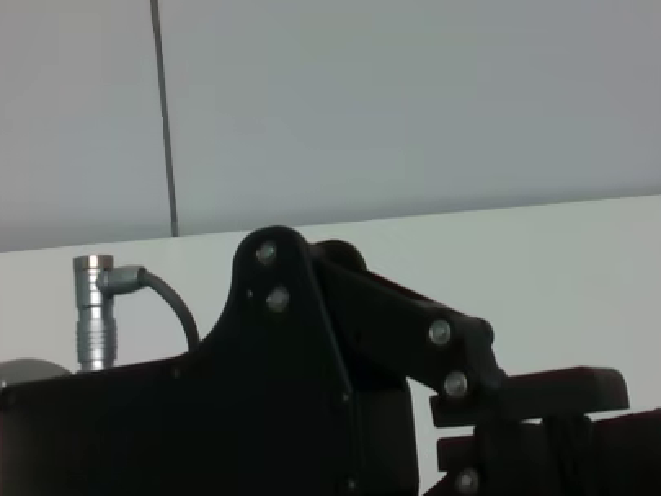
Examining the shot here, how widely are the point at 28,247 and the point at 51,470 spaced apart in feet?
1.742

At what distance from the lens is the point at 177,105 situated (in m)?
0.654

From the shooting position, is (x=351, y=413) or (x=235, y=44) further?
(x=235, y=44)

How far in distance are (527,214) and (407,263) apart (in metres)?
0.120

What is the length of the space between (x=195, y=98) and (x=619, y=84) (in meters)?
0.302

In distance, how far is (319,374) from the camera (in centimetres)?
15.6

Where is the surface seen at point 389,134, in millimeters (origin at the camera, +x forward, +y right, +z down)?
(690, 41, -80)

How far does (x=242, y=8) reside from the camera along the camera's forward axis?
2.066 ft

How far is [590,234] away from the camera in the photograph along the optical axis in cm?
70.4

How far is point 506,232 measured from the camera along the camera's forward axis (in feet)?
2.313

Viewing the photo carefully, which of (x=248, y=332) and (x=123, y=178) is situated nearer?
(x=248, y=332)

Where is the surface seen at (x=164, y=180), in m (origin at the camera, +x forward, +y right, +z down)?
(0.680, -0.113, -0.046)

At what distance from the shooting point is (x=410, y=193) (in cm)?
71.6

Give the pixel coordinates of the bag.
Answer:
(634,491)

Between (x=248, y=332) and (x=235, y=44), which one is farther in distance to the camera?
(x=235, y=44)

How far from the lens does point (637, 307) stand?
61.9cm

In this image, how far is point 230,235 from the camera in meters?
0.707

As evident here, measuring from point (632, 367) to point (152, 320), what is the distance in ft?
0.943
